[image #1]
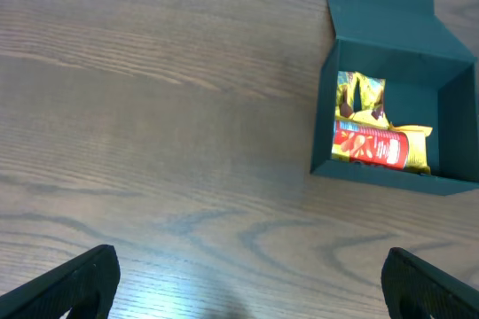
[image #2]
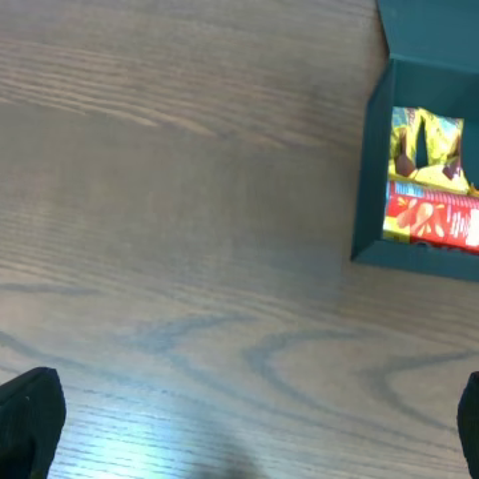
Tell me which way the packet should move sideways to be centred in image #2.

Left

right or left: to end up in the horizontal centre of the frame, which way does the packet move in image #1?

Left

